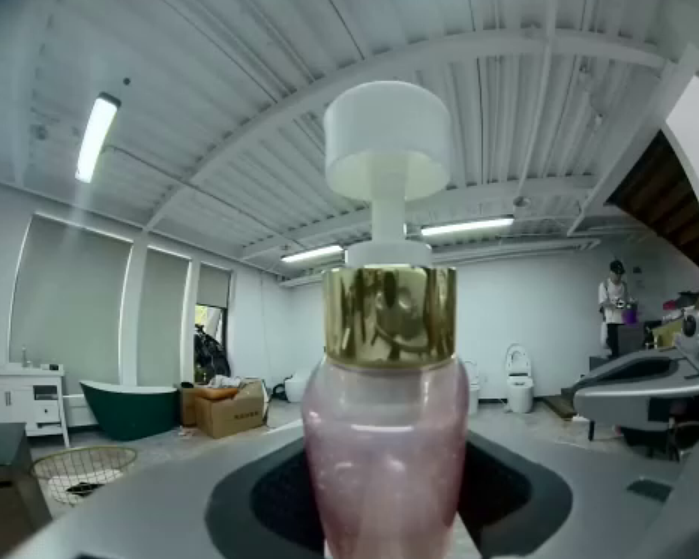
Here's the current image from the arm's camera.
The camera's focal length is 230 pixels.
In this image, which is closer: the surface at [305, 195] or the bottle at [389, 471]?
bottle at [389, 471]
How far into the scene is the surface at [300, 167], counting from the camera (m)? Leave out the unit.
2.29
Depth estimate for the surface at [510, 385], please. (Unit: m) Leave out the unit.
2.53
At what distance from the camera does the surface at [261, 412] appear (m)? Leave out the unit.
2.74
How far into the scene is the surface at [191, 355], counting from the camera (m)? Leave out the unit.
3.29
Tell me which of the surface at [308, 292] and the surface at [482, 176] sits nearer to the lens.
surface at [482, 176]
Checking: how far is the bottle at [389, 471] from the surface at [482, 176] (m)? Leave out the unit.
2.84
